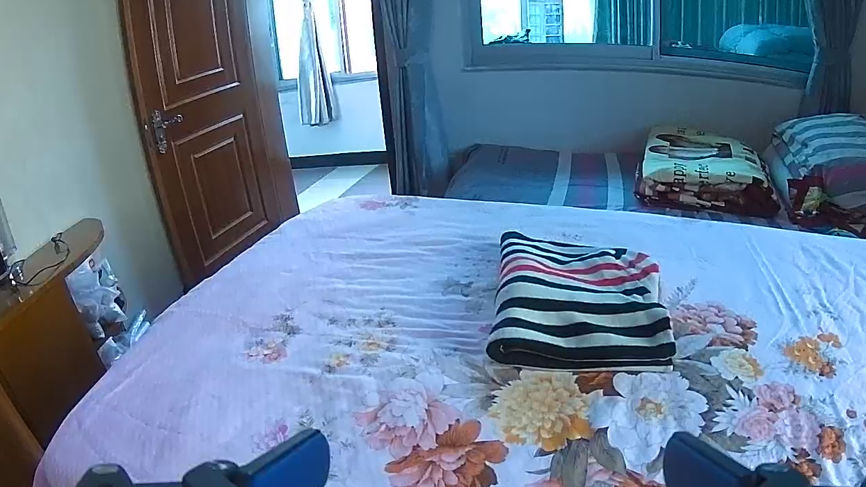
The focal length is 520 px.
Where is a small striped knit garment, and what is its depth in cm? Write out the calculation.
Position in the image: (571, 305)
Edge pixels: (495, 296), (669, 318)
Span in the image = sqrt((669 - 495)^2 + (318 - 296)^2) = 175 px
Real span: about 20.7 cm
Distance = focal length * real span / span in the image = 520 * 20.7 / 175 = 61.5 cm
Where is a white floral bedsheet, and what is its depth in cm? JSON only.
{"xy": [818, 349], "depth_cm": 58.5}
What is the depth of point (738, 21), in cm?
209.4
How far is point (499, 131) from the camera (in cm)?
227.7
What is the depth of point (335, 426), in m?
0.511
